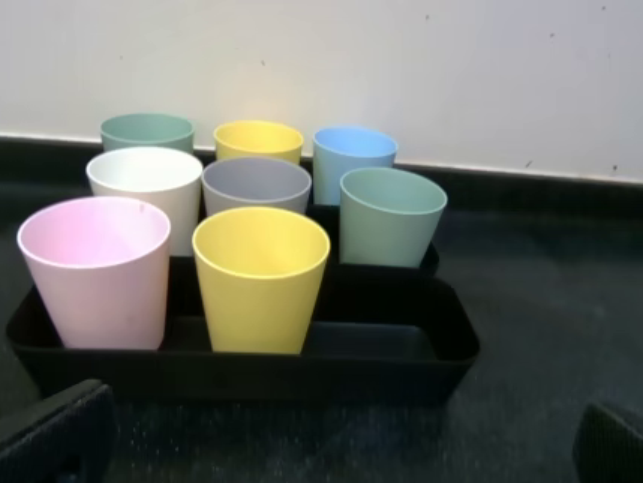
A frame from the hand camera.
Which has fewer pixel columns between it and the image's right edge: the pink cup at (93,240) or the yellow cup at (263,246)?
the yellow cup

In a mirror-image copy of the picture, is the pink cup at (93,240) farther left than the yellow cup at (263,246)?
no

